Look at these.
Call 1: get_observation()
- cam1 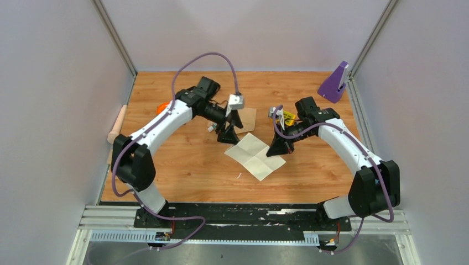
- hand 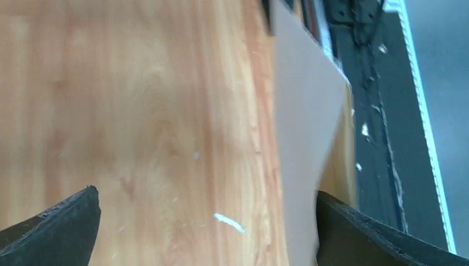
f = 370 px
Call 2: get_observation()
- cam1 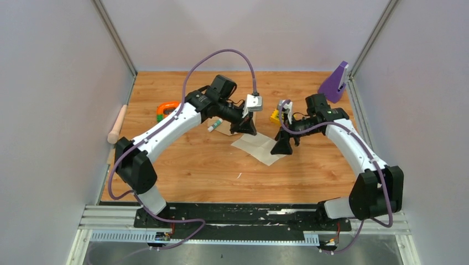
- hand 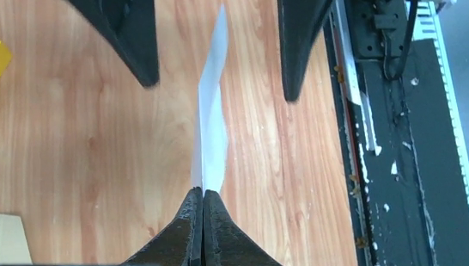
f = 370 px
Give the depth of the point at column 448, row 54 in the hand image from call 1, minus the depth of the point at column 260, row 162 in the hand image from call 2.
11.2 centimeters.

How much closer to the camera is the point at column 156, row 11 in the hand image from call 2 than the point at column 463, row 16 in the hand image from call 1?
12.2 centimeters.

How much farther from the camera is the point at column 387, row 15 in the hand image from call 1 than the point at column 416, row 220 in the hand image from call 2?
7.2 centimeters.

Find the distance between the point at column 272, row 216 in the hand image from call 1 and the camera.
36.4 centimeters.

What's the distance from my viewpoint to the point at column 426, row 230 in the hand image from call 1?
41.5 centimeters.

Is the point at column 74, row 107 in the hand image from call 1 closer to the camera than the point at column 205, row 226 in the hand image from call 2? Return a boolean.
False

